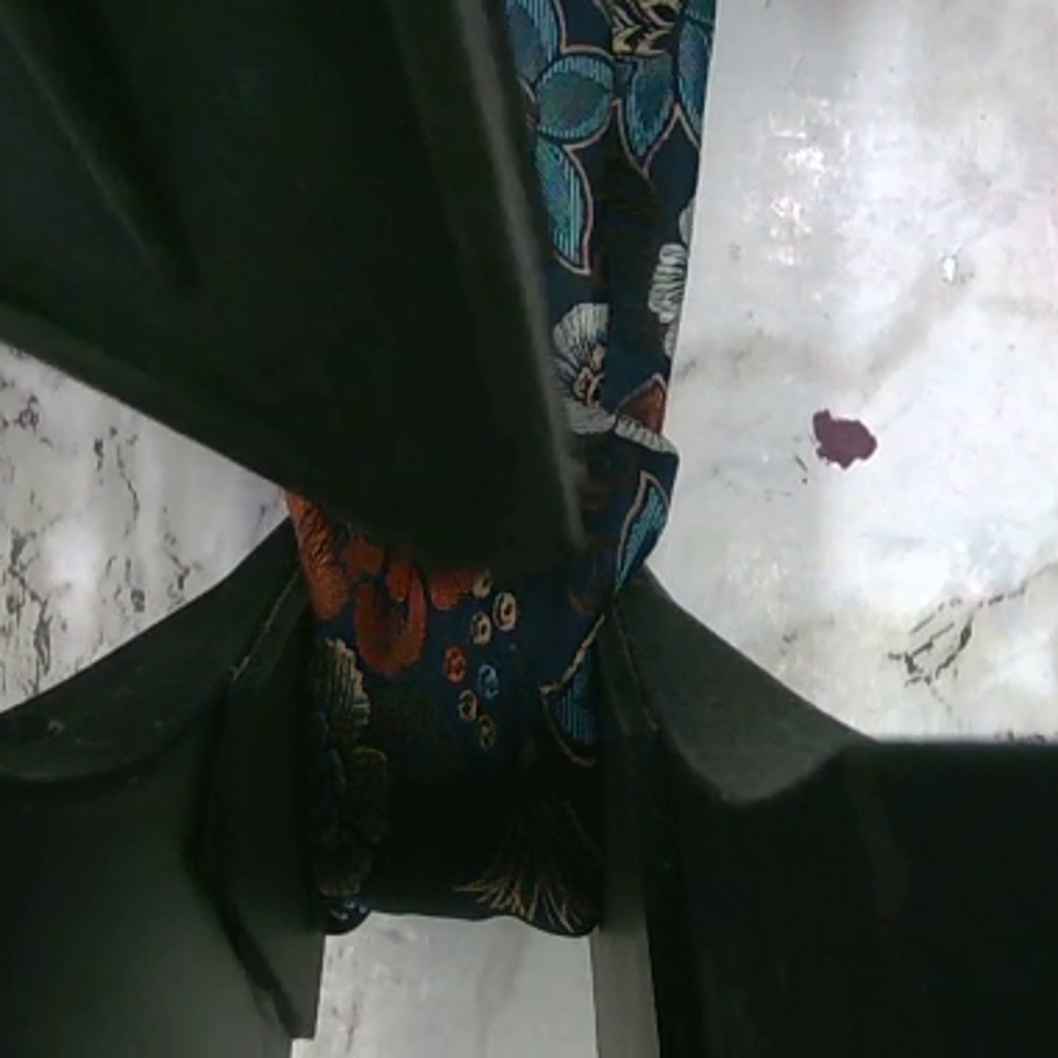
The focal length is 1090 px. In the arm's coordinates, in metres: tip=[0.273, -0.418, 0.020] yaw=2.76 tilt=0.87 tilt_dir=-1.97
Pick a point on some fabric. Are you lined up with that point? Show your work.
Fabric: pixel (458, 808)
Going straight down, the gripper lands at: (464, 540)
Error right in the picture ≈ 0.000 m
Error up in the picture ≈ -0.019 m
Picture right, in the arm's axes = (cos(yaw), sin(yaw)) = (cos(2.76), sin(2.76)) = (-0.928, 0.372)
Picture up, in the arm's axes = (-sin(yaw), cos(yaw)) = (-0.372, -0.928)
Move = error right · picture right + error up · picture up = 0.000 · (-0.928, 0.372) + (-0.019) · (-0.372, -0.928) = (0.007, 0.018) m
Target = tip + move = (0.273, -0.418) + (0.007, 0.018) = (0.280, -0.400) m
Distance to move = √(0.007² + 0.018²) = 0.019 m
Lined up (within 0.02 m)? 0.019 < 0.02, so yes
